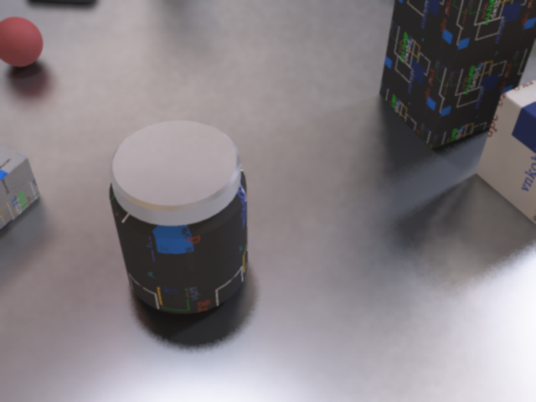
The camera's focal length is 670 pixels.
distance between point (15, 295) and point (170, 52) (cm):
26.6
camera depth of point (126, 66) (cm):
56.9
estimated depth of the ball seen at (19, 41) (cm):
53.9
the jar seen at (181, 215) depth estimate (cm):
33.5
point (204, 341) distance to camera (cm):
38.7
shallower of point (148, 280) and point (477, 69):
point (148, 280)
